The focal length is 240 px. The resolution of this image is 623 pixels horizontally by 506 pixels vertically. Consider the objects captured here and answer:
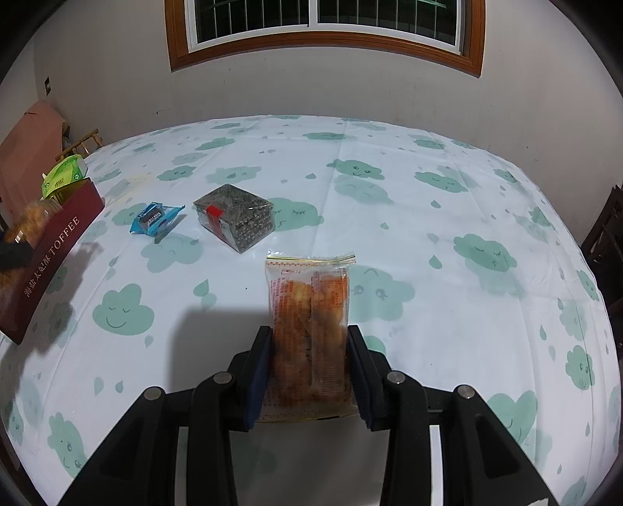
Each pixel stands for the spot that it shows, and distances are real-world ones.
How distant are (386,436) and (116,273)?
0.747 feet

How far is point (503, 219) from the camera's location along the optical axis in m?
0.201

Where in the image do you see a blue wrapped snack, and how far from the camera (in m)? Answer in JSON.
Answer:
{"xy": [156, 218], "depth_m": 0.171}

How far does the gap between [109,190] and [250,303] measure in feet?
1.104

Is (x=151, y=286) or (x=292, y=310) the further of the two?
(x=151, y=286)

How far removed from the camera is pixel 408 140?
33.4cm

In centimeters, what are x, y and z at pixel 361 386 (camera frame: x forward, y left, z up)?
(7.8, -2.0, -4.2)

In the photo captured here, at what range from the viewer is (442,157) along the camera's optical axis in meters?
0.300

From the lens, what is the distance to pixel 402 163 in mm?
271

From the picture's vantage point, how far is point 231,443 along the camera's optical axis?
0.089 meters

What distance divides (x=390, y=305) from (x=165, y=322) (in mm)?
143

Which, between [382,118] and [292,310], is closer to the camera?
[292,310]

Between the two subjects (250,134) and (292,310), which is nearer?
(292,310)

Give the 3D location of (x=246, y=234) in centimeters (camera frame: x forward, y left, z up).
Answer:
(16.2, 4.2, 2.4)

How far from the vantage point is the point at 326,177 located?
238 mm

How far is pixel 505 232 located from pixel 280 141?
1.039 ft

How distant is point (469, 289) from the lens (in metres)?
0.144

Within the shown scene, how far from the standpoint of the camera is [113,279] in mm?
155

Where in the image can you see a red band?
[215, 212]
